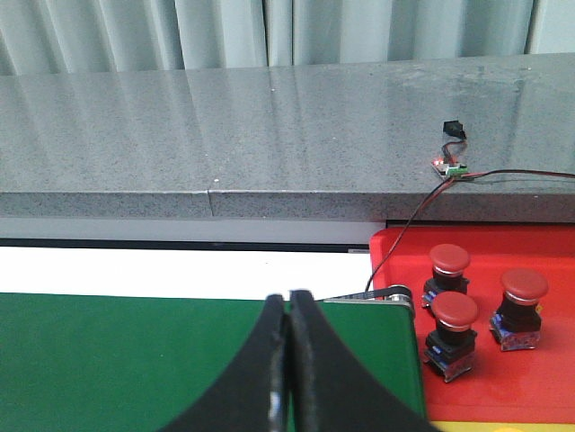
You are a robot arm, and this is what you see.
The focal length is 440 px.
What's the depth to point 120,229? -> The depth is 61.4 centimetres.
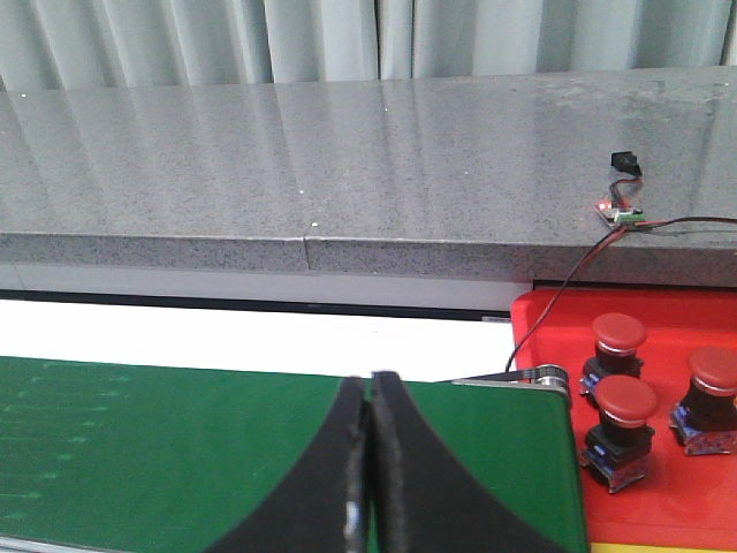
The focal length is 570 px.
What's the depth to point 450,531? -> The depth is 6.4 centimetres.
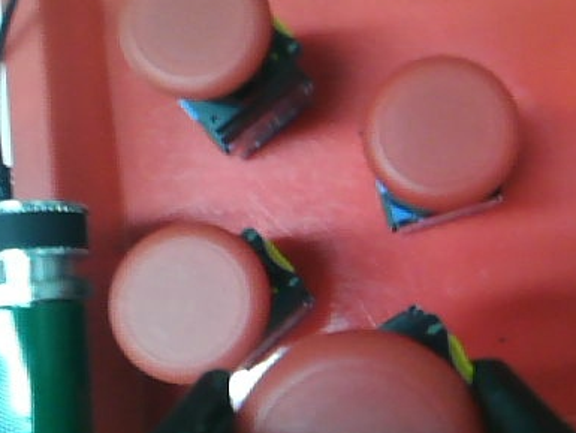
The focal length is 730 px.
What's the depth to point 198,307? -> The depth is 17.7 centimetres.
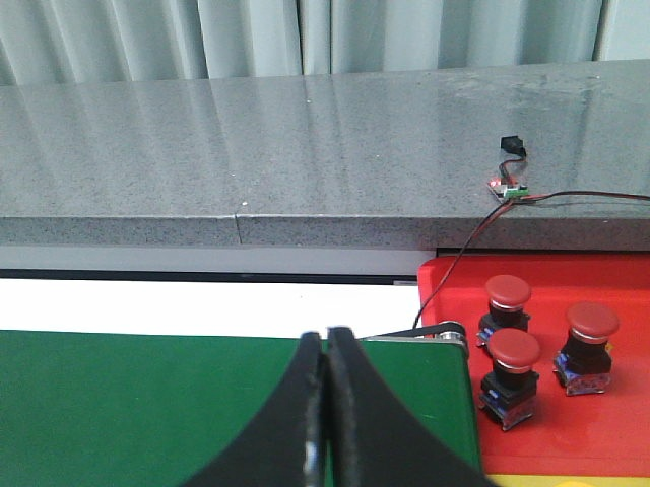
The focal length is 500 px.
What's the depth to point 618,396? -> The depth is 41.9 centimetres.
